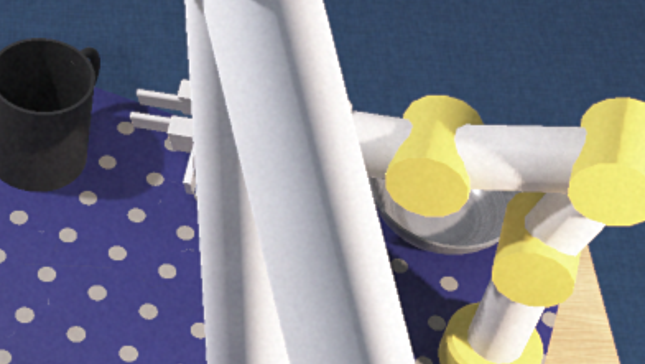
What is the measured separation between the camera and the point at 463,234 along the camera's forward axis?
142.7 centimetres

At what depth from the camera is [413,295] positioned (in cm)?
137.6

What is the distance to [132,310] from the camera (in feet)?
4.295

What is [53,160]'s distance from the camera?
1345 mm

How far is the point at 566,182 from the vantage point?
1.134 meters

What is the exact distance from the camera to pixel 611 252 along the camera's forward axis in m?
2.601

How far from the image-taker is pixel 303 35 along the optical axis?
2.435ft

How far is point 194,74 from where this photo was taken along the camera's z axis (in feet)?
2.702

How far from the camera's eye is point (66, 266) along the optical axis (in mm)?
1326
